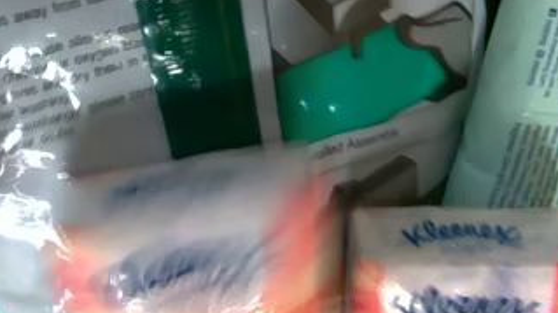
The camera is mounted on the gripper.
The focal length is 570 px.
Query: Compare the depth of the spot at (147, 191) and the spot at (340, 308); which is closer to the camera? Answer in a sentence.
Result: I'd say the spot at (147, 191).
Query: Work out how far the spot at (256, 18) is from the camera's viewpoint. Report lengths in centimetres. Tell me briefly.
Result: 11.3 centimetres, roughly.
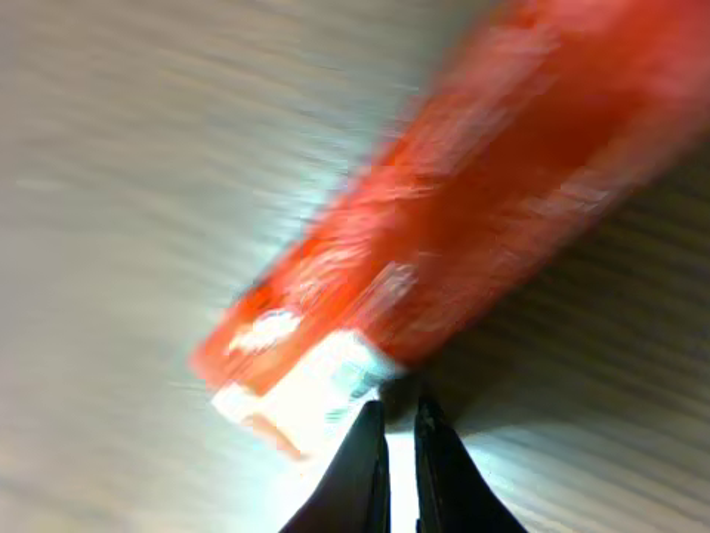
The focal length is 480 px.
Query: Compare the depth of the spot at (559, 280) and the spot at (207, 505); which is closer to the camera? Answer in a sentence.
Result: I'd say the spot at (559, 280).
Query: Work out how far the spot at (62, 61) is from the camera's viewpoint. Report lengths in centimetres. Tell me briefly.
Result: 9.6 centimetres, roughly.
